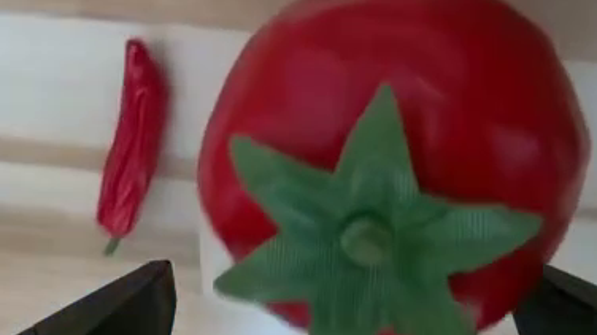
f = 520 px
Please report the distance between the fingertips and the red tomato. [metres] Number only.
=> 0.044
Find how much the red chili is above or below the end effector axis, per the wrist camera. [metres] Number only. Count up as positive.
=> 0.022
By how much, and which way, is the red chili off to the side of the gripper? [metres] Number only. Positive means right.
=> -0.055
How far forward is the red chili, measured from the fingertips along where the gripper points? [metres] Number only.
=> 0.036
